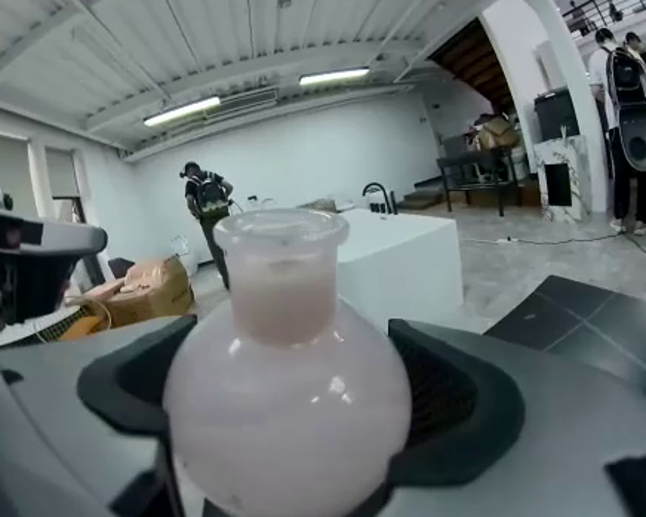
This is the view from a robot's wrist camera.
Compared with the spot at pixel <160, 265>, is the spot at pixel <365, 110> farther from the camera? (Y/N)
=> Y
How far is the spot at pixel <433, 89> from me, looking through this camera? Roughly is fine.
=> 397 cm
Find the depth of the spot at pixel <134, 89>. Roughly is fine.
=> 164 cm
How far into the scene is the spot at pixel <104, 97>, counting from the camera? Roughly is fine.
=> 146 cm
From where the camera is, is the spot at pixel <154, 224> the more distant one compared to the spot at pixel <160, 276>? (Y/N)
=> Y
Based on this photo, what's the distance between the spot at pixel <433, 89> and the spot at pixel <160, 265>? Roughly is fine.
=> 611 cm
